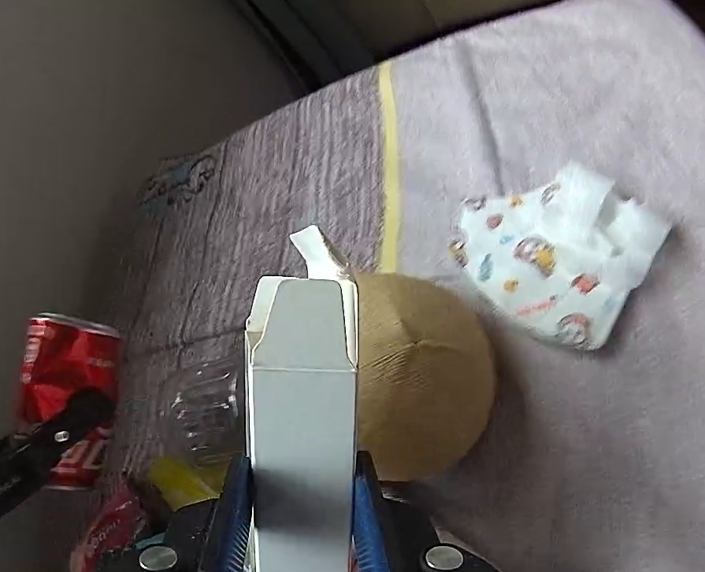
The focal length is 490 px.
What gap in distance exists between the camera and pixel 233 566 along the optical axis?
7.6cm

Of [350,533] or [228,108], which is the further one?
[228,108]

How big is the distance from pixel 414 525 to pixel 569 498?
13.1cm

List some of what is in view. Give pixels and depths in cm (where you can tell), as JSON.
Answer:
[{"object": "clear plastic bottle", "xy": [206, 413]}, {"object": "slim white carton", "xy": [300, 469], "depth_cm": 10.7}, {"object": "printed diaper", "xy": [560, 256], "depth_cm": 22.5}]

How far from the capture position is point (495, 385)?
0.20 meters

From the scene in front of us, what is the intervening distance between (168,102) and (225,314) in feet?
1.80

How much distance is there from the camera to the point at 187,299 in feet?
1.22

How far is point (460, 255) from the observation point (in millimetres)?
253

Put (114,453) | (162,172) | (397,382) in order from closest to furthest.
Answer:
(397,382), (114,453), (162,172)

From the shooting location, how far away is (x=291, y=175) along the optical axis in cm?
37.7

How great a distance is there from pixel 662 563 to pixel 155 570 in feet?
0.62

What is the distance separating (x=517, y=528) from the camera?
183mm

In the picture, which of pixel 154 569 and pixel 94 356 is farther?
pixel 94 356

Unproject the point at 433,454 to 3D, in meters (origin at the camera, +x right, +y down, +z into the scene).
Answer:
(0.034, 0.067, 0.186)

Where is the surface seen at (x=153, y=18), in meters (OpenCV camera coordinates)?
(-0.335, -0.492, 0.719)

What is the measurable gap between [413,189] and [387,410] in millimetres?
166

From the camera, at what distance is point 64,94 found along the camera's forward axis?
53.9 cm

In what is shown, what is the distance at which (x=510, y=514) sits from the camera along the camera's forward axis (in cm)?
18.8
